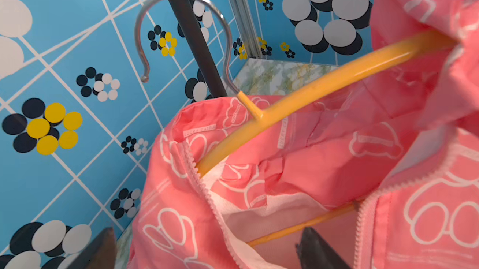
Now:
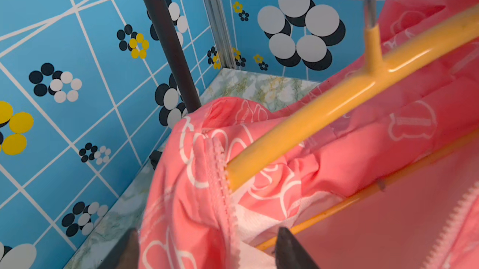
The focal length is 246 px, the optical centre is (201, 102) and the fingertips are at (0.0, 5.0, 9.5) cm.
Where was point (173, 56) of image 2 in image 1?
[198, 52]
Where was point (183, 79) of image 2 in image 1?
[209, 73]
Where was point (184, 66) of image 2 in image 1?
[209, 61]
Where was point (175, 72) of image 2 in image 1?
[201, 67]
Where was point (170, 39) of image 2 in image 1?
[194, 36]
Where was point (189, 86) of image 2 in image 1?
[215, 80]
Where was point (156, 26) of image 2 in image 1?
[181, 24]
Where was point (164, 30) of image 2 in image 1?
[189, 28]
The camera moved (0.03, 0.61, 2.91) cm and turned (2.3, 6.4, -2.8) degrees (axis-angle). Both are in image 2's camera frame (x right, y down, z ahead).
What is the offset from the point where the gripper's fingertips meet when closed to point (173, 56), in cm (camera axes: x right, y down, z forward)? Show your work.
Same point in image 1: (198, 52)
Lens distortion: small
With the camera's turn undone = (198, 52) rotated by (-2.3, -6.4, 2.8) degrees = (173, 61)
Shift in y = 61 - 56 = 5 px, too small to triangulate
Estimated depth ≈ 30.8 cm
Right of the camera ≈ -3.6 cm
Down from the camera ≈ -5.4 cm
Offset = (right, down, depth) - fingertips = (-3.6, -5.4, 30.8) - (0.0, 5.0, 9.5) = (-3.6, -10.4, 21.3) cm
Would closing now pinch that exact spot? no
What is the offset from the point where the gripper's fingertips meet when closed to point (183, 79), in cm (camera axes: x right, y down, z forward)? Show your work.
Same point in image 1: (209, 73)
Lens distortion: small
With the camera's turn undone = (209, 73) rotated by (-2.3, -6.4, 2.8) degrees = (183, 83)
Shift in y = 83 - 79 = 4 px, too small to triangulate
Estimated depth ≈ 33.0 cm
Right of the camera ≈ -2.5 cm
Down from the camera ≈ -2.8 cm
Offset = (right, down, depth) - fingertips = (-2.5, -2.8, 33.0) - (0.0, 5.0, 9.5) = (-2.5, -7.8, 23.5) cm
Would closing now pinch that exact spot? no
